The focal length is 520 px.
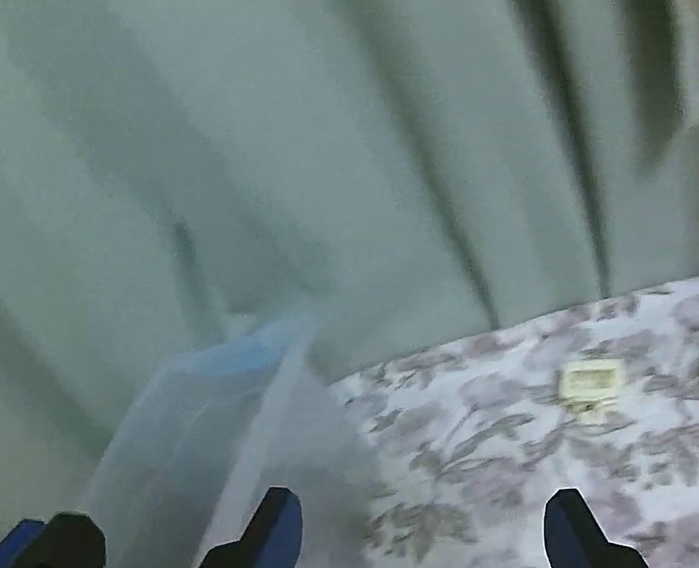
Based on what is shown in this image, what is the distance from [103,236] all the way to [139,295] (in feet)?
0.239

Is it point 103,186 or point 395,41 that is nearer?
point 395,41

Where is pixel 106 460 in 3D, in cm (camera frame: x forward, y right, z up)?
(41.1, -22.6, -15.0)

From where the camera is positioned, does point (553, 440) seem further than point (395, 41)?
Yes

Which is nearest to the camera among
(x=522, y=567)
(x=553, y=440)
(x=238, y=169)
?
(x=522, y=567)

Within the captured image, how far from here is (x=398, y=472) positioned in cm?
43.8

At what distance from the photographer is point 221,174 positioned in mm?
426

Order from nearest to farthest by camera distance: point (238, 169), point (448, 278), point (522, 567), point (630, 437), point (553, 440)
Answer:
point (522, 567) → point (630, 437) → point (553, 440) → point (238, 169) → point (448, 278)

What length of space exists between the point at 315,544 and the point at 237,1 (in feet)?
1.362

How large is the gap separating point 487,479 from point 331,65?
359 millimetres

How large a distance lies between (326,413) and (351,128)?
23.6 cm

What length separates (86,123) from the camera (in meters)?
0.434

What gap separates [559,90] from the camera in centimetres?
34.4

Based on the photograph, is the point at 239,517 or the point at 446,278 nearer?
the point at 239,517

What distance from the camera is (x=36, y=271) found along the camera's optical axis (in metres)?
0.455

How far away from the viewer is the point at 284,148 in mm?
415

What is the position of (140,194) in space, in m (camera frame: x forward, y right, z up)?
(0.488, -0.212, 0.095)

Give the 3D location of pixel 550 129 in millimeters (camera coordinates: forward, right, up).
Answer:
(351, 145, 119)

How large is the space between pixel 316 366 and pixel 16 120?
0.420 meters

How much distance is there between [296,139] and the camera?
41.4cm

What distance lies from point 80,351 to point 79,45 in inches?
12.26

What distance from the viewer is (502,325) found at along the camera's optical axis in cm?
49.3

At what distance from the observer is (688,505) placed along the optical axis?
26.7 cm
